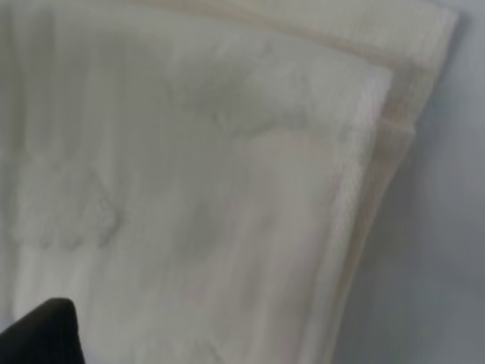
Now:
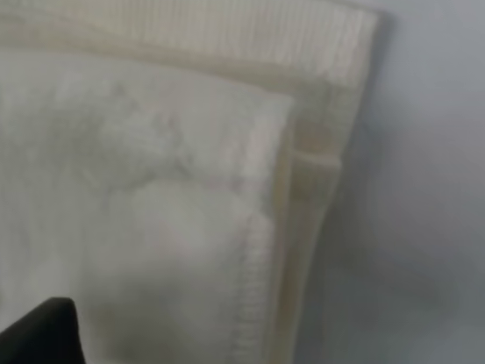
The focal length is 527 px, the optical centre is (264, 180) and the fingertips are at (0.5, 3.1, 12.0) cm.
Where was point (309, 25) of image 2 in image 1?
[404, 17]
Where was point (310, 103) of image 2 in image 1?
[398, 79]
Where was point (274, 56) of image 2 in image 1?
[374, 39]
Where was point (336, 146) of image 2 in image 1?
[411, 117]
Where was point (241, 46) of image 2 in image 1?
[350, 29]
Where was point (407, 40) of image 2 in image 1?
[479, 35]
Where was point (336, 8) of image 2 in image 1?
[428, 6]
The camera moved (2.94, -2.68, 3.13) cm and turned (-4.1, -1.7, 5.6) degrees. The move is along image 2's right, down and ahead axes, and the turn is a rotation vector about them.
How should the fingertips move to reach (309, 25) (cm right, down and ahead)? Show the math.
In image 1: (404, 17)
Lens distortion: small
Without the rotation = (404, 17) rotated by (4.1, 1.7, -5.6) degrees = (406, -41)
Disparity in x = 406 − 309 = 97 px
Pixels from centre = 406 − 264 = 142 px
Depth = (focal length × move right − pixels from centre × move ahead) / disparity = (527 × 2.94 − 142 × 3.13) / 97 = (1549.38 − 444.46) / 97 = 1104.92 / 97 = 11.4 cm
Right of the camera = (x − centre x) × depth / focal length = (309 − 264) × 11.4 / 527 = 1.0 cm
Down from the camera = (y − centre y) × depth / focal length = (25 − 180) × 11.4 / 527 = -3.4 cm
From the fingertips = (right, down, depth) − fingertips = (1.0, -3.4, 11.4) − (0.5, 3.1, 12.0) = (0.5, -6.5, -0.6) cm
If I closed now, would that point be between the fingertips? no
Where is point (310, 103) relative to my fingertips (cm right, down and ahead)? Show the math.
In image 1: (398, 79)
Lens distortion: small
Without the rotation = (398, 79) rotated by (4.1, 1.7, -5.6) degrees = (405, 25)
Disparity in x = 405 − 310 = 95 px
Pixels from centre = 405 − 264 = 141 px
Depth = (focal length × move right − pixels from centre × move ahead) / disparity = (527 × 2.94 − 141 × 3.13) / 95 = (1549.38 − 441.33) / 95 = 1108.05 / 95 = 11.7 cm
Right of the camera = (x − centre x) × depth / focal length = (310 − 264) × 11.7 / 527 = 1.0 cm
Down from the camera = (y − centre y) × depth / focal length = (103 − 180) × 11.7 / 527 = -1.7 cm
From the fingertips = (right, down, depth) − fingertips = (1.0, -1.7, 11.7) − (0.5, 3.1, 12.0) = (0.5, -4.8, -0.3) cm
If I closed now, would that point be between the fingertips? no
